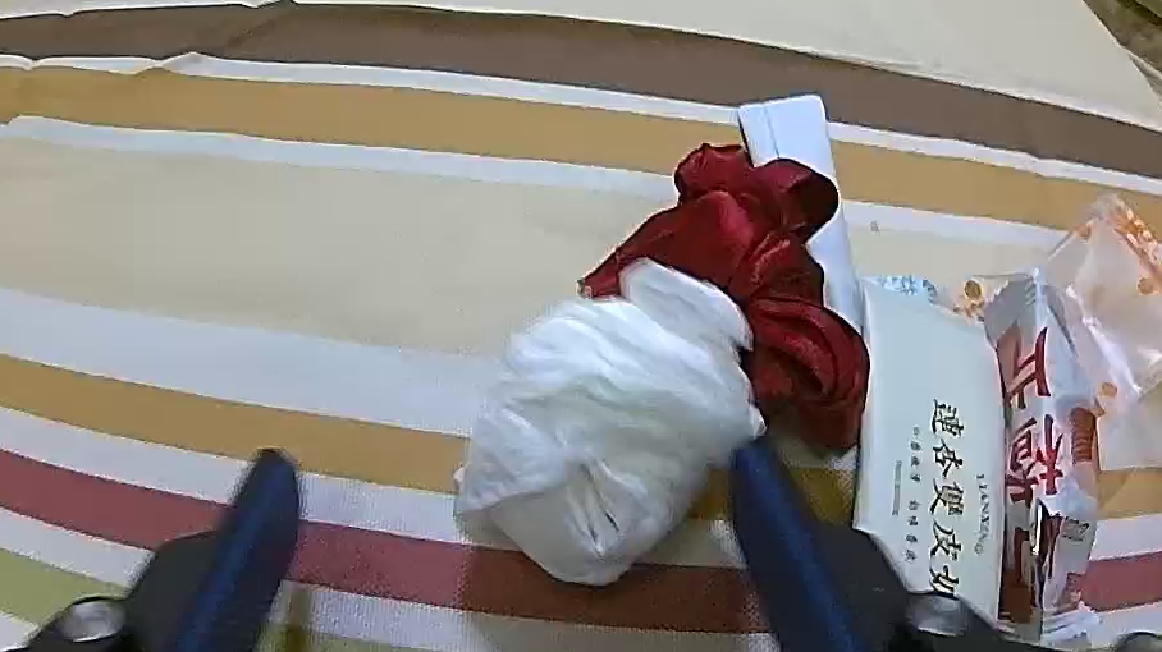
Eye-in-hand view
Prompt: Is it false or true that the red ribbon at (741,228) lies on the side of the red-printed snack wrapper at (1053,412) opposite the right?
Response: true

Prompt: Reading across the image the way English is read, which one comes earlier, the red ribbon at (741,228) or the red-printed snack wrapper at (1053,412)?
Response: the red ribbon

